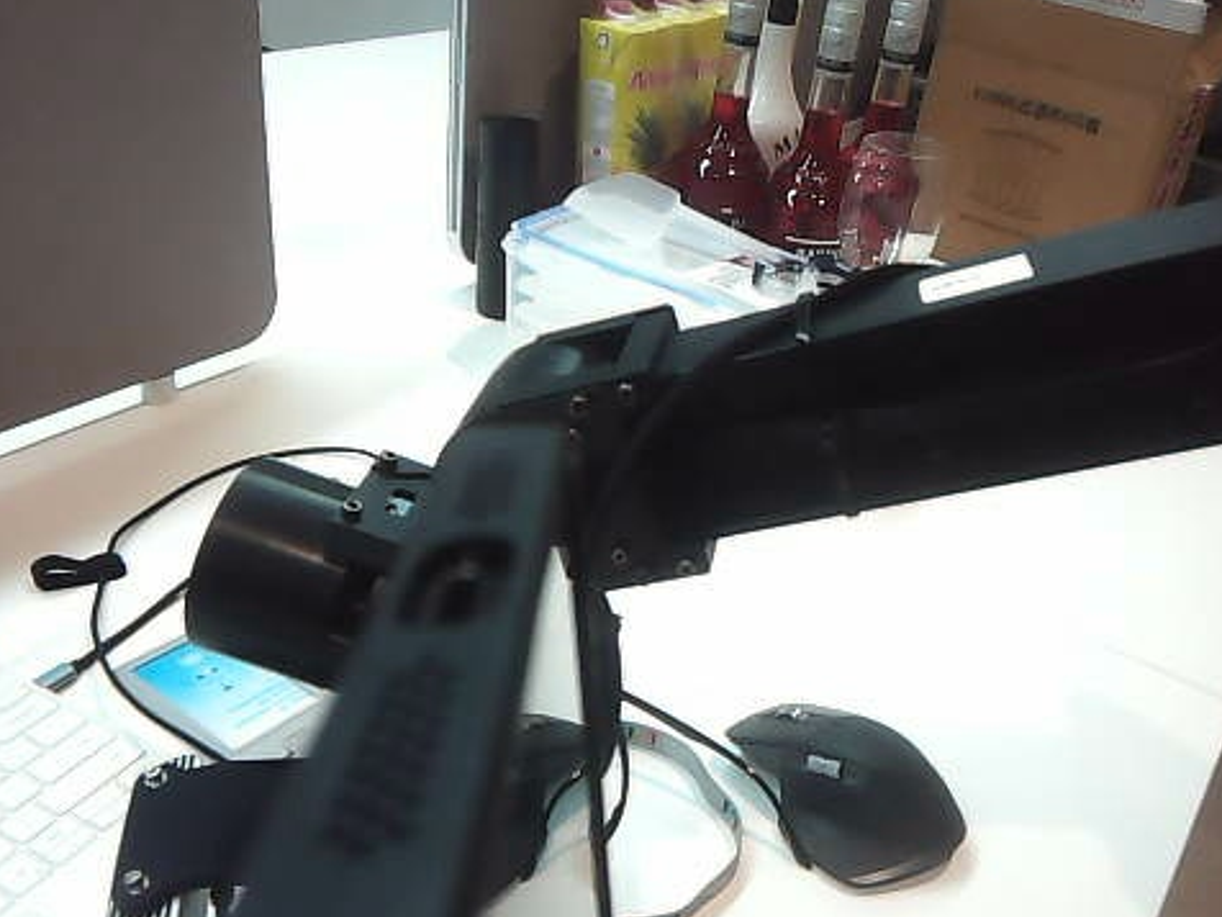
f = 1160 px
breadth of the black mouse at <874, 815> (cm) = 7
measured distance the black mouse at <874, 815> to the phone at <240, 707> (cm) = 31
distance from camera to the black mouse at <874, 815> (cm) = 54
length (the black mouse at <874, 815>) (cm) = 10
